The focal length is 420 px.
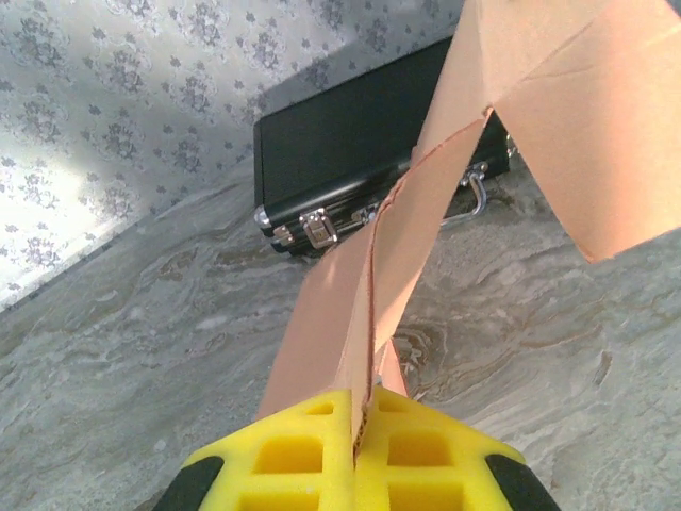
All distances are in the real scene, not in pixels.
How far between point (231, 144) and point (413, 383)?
0.467 metres

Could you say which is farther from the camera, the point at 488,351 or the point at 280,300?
the point at 280,300

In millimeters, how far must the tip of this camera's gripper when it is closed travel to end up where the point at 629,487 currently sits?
206

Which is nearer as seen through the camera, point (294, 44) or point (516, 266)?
point (516, 266)

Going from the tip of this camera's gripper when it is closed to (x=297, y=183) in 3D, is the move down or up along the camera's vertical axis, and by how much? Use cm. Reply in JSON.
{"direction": "up", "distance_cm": 10.2}

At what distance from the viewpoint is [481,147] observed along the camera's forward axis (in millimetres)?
361

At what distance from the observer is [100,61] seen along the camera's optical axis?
0.492 m

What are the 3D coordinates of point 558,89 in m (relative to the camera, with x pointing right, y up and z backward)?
(0.044, 0.035, -0.086)

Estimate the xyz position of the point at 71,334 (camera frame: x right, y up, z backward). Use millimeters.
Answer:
(-309, -89, -467)

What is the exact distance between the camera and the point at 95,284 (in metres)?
0.519

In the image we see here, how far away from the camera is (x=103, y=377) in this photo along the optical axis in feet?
1.319

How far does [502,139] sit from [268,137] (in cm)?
25.1

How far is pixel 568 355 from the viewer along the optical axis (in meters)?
0.267

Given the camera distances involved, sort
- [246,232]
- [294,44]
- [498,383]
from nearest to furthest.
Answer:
1. [498,383]
2. [246,232]
3. [294,44]

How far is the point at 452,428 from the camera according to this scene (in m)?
0.070

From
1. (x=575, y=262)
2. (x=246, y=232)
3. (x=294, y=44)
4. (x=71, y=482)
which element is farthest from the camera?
(x=294, y=44)

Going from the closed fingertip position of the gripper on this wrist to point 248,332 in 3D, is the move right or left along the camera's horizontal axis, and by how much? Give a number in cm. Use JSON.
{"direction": "left", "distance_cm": 8.9}

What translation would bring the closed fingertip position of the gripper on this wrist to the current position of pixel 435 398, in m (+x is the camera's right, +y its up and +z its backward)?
(0.059, -0.060, -0.185)

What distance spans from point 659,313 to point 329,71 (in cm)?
54.2

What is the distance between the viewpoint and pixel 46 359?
1.487 feet

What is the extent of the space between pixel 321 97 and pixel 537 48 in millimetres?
433

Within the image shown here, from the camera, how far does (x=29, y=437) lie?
38.4 cm

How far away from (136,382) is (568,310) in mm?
368

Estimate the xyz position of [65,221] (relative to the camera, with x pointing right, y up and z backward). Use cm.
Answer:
(-37.6, 4.6, -55.4)

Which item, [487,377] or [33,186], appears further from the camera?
[33,186]

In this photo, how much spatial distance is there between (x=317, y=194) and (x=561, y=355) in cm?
22.8

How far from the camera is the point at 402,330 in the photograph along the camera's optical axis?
1.057 ft
